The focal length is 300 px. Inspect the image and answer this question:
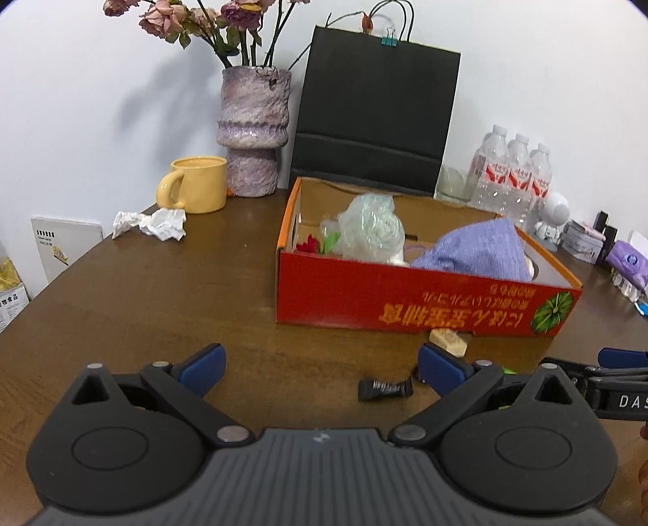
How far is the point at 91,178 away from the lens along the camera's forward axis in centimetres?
63.6

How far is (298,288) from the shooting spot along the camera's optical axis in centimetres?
23.7

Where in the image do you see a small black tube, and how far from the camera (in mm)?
[385, 389], 202 mm

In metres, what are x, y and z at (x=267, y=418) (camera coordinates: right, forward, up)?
(-0.036, 0.178, -0.096)

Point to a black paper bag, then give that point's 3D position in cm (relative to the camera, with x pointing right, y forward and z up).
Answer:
(377, 109), at (9.1, 44.8, 26.9)

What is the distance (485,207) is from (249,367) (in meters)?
0.579

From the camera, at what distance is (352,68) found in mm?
419

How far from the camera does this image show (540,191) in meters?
0.526

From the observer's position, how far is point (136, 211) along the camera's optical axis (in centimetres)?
68.4

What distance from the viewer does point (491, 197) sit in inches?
22.01

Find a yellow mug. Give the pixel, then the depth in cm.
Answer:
[197,190], 42.8 cm

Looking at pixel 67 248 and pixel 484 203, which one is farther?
pixel 67 248

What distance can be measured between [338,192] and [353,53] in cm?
25.2

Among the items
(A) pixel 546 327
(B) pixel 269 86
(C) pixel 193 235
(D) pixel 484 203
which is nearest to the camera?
(A) pixel 546 327

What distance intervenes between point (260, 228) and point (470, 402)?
39.6 centimetres

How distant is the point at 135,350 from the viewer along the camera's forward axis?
204 mm

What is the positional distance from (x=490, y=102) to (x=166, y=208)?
0.656 m

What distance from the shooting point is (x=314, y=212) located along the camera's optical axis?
0.440m

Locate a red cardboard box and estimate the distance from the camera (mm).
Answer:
(425,302), 244 mm

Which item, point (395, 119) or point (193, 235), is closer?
point (193, 235)

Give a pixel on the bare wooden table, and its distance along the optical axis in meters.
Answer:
(162, 291), 0.274 meters

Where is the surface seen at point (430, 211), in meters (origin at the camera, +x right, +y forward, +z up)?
(0.165, 0.439, 0.093)
